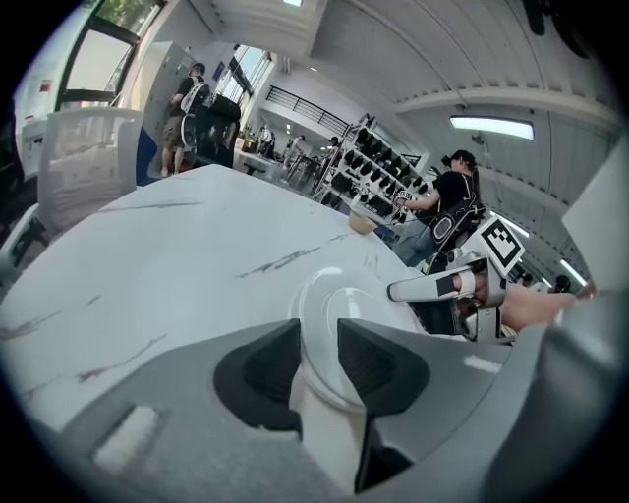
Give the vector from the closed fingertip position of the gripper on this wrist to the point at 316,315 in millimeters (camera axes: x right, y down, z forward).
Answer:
(-8, 21, 40)

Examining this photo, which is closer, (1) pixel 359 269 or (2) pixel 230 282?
(2) pixel 230 282

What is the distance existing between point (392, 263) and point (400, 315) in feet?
0.76

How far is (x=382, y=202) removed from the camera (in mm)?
2790

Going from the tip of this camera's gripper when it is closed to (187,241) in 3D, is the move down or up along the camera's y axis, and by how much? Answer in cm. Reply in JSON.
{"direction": "up", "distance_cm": 6.0}

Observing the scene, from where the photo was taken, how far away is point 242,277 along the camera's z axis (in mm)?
145

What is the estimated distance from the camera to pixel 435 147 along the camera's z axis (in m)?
2.60

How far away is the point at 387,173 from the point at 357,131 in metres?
0.92

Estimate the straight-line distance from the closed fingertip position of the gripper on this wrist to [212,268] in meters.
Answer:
0.12

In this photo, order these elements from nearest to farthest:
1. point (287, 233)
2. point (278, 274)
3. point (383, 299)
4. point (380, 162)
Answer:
point (278, 274) < point (383, 299) < point (287, 233) < point (380, 162)

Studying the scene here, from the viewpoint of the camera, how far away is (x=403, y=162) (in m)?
2.39

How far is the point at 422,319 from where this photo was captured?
17.8 centimetres

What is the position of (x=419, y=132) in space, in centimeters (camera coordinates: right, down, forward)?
(231.0, -261.0, 246.1)

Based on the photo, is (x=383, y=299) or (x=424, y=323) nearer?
(x=424, y=323)

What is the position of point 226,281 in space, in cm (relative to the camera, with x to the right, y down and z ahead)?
(-9.0, 3.4, 13.1)

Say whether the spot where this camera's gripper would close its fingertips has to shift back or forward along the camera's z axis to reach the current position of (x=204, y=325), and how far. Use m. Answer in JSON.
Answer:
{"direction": "back", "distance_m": 0.022}

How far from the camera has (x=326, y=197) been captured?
2.52 metres

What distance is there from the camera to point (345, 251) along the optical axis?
32.3 centimetres

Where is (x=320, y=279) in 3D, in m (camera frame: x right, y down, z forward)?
(0.005, 0.046, 0.204)

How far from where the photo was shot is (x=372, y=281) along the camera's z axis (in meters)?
0.27

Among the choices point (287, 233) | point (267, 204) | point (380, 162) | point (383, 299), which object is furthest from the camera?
point (380, 162)

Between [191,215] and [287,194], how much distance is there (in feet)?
1.19

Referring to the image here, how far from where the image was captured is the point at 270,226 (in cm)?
26.3

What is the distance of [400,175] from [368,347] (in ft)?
11.10

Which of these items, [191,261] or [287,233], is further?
[287,233]

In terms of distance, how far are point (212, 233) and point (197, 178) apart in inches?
9.22

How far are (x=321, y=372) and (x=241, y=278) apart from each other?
0.383 ft
